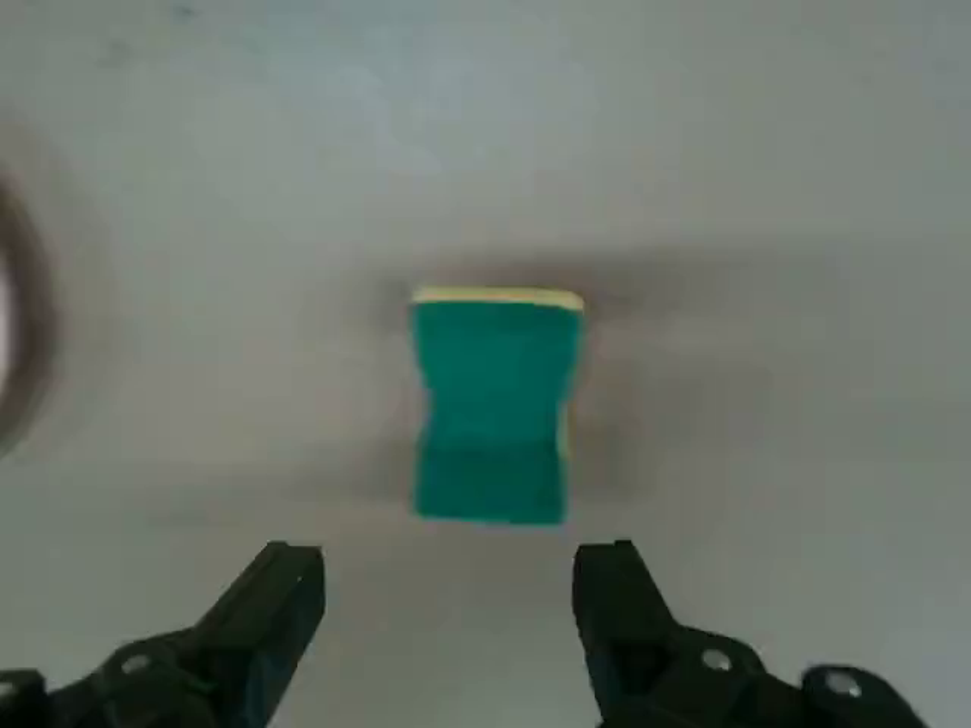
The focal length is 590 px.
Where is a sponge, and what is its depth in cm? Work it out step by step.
Pixel: (496, 408)
Edge pixels: (497, 288), (497, 522)
Size in the image = 522 - 288 = 234 px
Physical size ≈ 10.2 cm
Depth = focal length · physical size / size in the image = 590 · 10.2 / 234 = 25.7 cm
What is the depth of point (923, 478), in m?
0.28
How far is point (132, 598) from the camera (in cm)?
31.5
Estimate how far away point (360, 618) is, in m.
0.31
